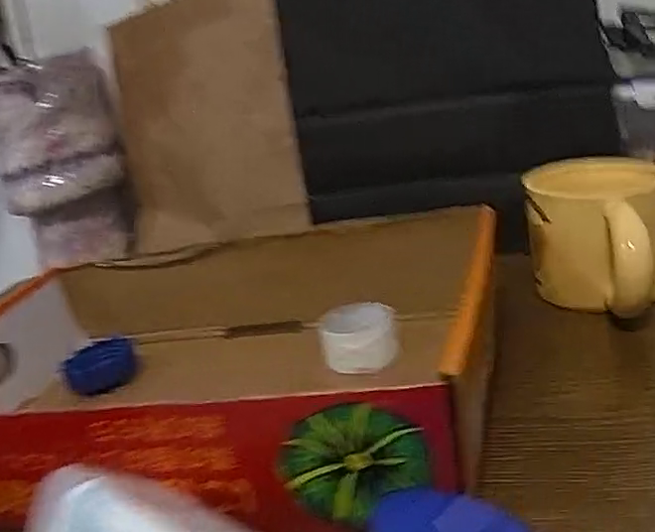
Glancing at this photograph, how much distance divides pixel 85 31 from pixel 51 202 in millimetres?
200

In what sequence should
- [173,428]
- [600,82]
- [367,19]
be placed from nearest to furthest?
[173,428]
[600,82]
[367,19]

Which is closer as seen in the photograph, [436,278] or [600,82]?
[436,278]

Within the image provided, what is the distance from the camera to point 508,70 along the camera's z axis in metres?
0.529

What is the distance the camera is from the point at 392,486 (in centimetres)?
26.3

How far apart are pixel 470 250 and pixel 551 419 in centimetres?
14.8

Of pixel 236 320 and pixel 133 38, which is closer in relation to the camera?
pixel 236 320

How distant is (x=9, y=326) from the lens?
48.1cm

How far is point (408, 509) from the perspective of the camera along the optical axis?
0.229 meters

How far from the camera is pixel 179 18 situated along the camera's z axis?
2.174ft

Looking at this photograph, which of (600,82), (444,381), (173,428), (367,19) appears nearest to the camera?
(444,381)

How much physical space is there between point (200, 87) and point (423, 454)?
19.50 inches

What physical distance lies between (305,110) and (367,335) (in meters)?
0.247

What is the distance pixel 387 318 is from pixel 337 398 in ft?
0.586

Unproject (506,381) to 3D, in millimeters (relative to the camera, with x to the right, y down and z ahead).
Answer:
(94, 60, 377)

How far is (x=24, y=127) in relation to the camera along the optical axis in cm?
67.1

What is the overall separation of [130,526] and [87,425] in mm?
85

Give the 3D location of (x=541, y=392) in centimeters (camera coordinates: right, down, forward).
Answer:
(10.8, 6.3, 35.8)

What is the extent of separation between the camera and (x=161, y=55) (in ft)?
2.233

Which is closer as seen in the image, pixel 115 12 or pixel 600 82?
pixel 600 82

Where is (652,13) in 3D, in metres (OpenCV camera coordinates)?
(0.254, -0.212, 0.532)

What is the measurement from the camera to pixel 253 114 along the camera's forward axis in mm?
647

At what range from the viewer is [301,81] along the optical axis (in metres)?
0.590
